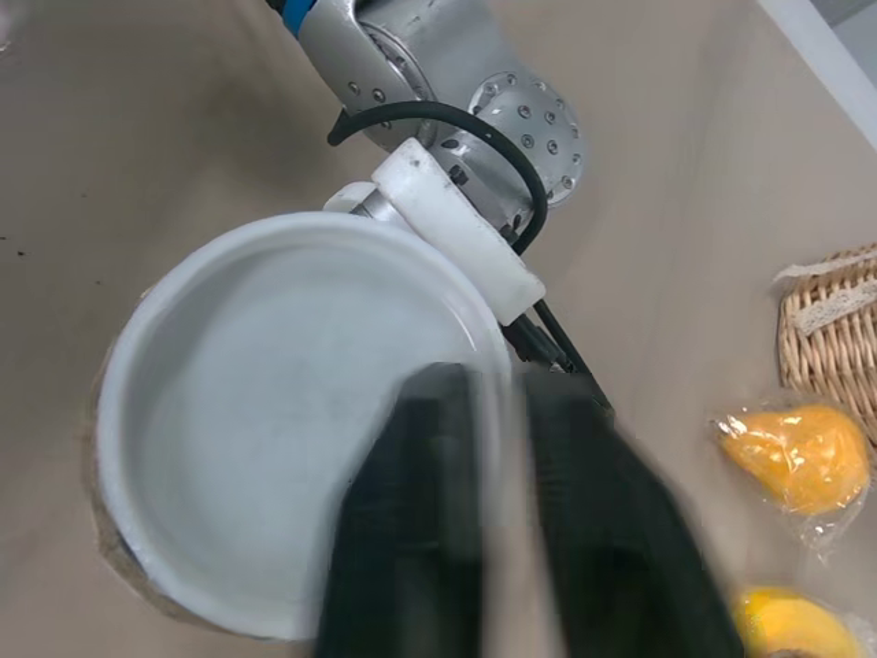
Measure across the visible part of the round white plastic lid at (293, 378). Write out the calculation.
Actual span: about 6.8 cm
Edges: (147, 574), (403, 233)
Apparent span = sqrt((403 - 147)^2 + (574 - 233)^2) = 426 px
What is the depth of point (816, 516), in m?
0.341
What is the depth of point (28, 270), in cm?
17.9
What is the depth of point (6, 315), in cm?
17.4
